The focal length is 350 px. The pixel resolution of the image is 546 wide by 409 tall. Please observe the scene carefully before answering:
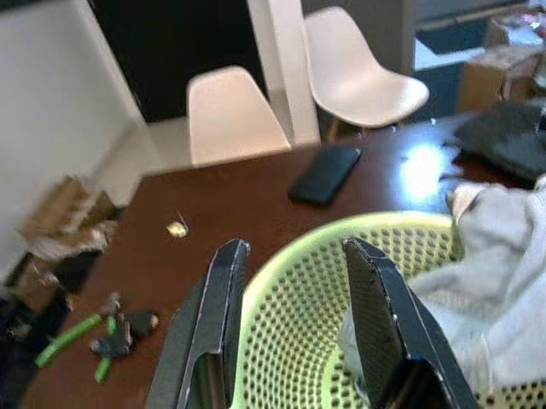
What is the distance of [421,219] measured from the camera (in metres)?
0.338

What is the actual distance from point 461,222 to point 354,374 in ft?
0.548

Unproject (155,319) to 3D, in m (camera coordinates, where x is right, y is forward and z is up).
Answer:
(-0.145, 0.421, -0.140)

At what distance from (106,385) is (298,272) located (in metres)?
0.238

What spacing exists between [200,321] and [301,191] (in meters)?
0.495

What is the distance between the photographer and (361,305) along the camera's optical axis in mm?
94

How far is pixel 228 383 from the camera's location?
0.072 meters

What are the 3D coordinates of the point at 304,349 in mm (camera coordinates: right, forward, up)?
(29, 340, -142)

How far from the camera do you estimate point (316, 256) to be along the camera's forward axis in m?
0.358

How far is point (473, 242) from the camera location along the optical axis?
29.6 cm

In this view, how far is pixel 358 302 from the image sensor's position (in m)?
0.097

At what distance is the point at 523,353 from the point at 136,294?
42.6 cm

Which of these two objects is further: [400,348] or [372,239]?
[372,239]

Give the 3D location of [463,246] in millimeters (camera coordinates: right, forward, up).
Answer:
(166, 306, -38)

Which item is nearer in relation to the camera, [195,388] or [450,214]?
[195,388]

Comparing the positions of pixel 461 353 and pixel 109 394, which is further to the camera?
pixel 109 394

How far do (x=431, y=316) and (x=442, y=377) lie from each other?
1.5cm

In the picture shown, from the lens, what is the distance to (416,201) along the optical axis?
0.496 metres

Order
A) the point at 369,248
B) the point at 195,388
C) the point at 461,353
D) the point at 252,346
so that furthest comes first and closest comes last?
the point at 252,346 > the point at 461,353 > the point at 369,248 > the point at 195,388

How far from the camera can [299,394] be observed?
1.039ft

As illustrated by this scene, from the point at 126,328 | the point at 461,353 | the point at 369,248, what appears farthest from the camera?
the point at 126,328

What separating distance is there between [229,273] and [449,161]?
1.790ft

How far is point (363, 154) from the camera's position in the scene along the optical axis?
0.613 m
